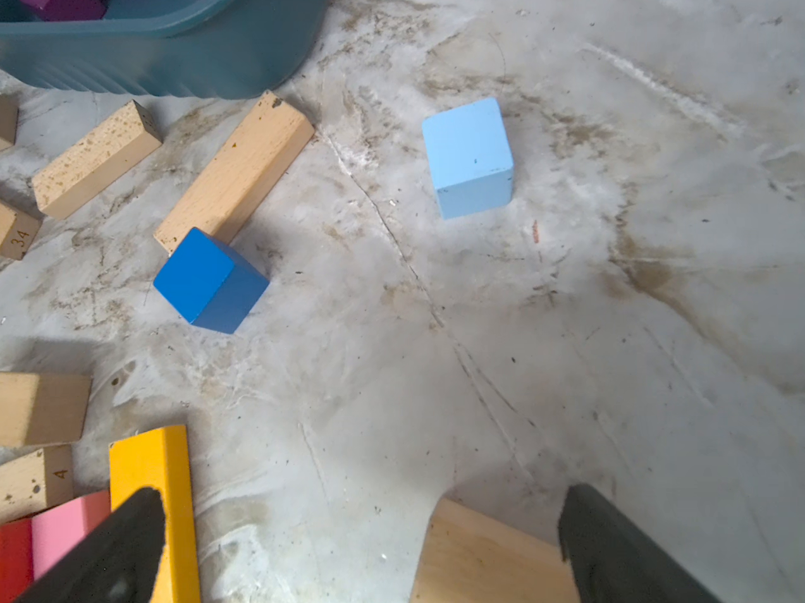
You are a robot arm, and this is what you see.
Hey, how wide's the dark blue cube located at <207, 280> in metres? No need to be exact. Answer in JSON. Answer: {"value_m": 0.04}
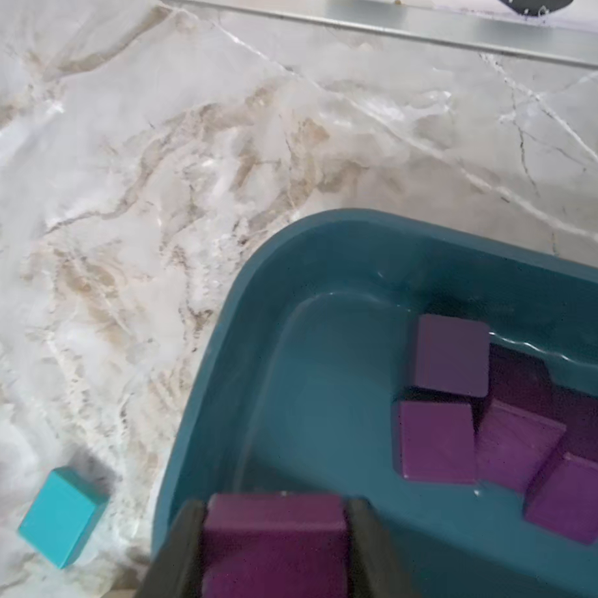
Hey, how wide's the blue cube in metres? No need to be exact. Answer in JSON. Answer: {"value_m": 0.03}
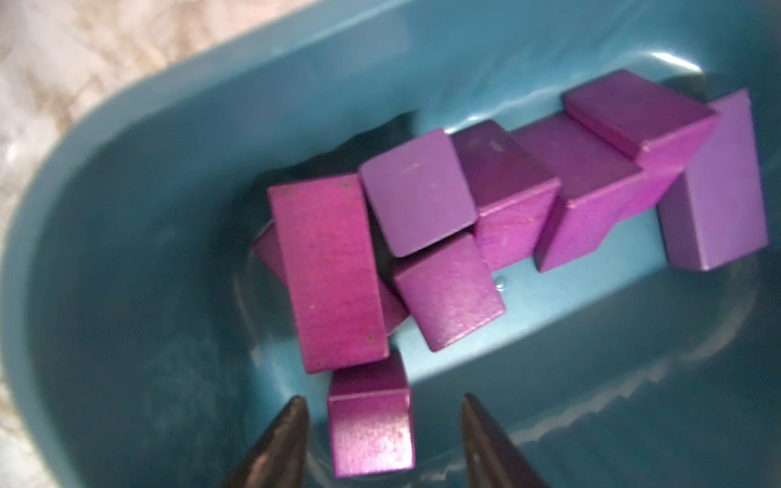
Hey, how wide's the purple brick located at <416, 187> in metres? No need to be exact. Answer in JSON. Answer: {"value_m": 0.03}
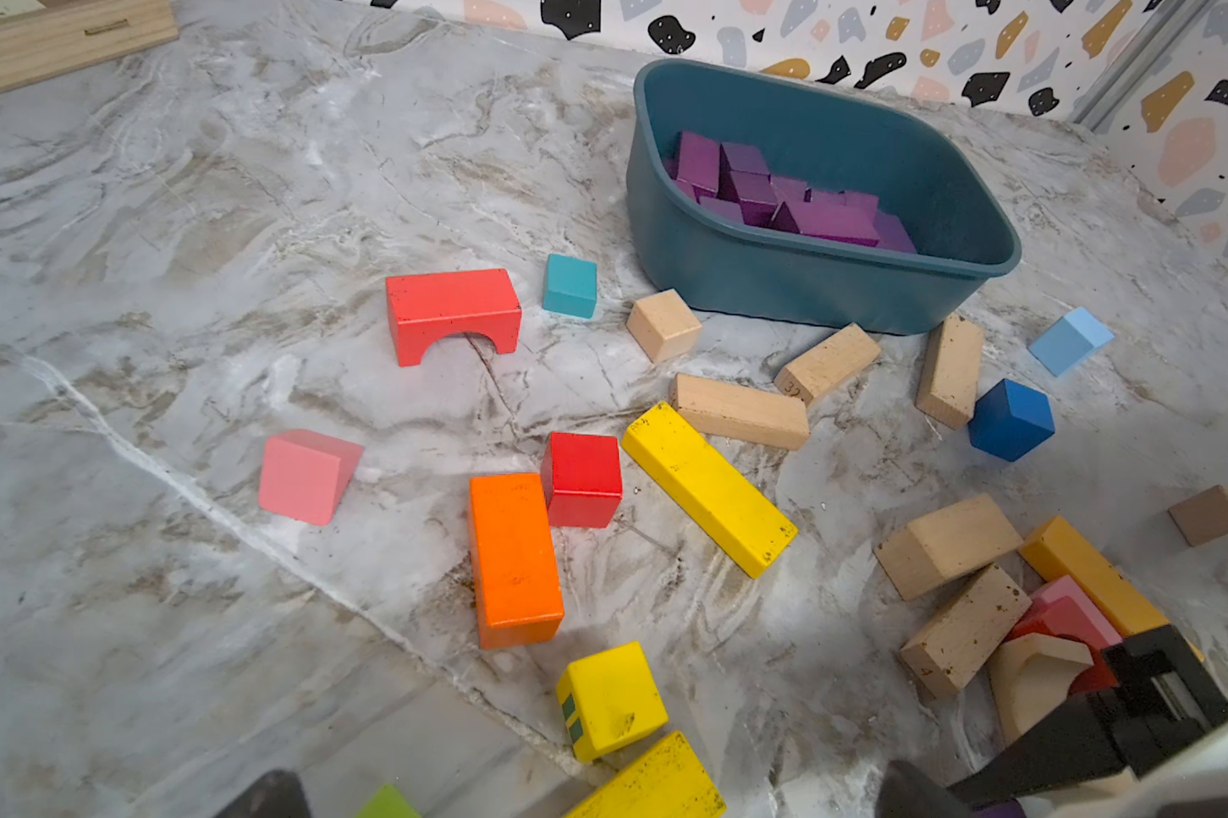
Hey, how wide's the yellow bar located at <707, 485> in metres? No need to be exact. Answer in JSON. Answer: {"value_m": 0.03}
